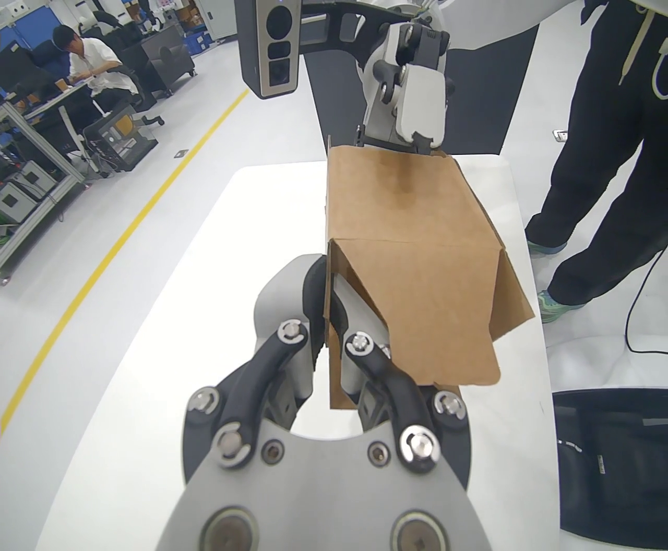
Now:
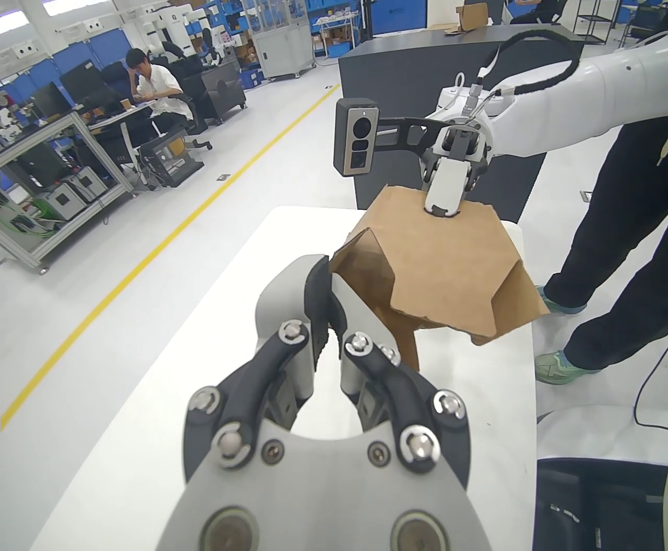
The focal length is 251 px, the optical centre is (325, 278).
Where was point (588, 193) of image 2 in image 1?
[561, 132]
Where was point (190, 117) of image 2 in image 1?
[134, 91]
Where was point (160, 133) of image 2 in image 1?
[104, 113]
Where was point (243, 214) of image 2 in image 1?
[209, 190]
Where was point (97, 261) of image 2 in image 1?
[60, 262]
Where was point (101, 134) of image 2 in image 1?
[40, 123]
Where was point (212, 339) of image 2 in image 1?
[187, 321]
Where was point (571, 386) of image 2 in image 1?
[556, 323]
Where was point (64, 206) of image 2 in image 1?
[13, 208]
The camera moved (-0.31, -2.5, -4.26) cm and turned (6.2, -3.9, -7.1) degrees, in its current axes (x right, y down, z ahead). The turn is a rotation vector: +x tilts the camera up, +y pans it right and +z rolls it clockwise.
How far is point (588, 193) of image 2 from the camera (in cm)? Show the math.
Match in image 1: (561, 132)
Lens distortion: too large to triangulate
Estimated depth ≈ 141.7 cm
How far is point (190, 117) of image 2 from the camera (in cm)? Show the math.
Match in image 1: (134, 91)
Lens distortion: too large to triangulate
Estimated depth ≈ 290.5 cm
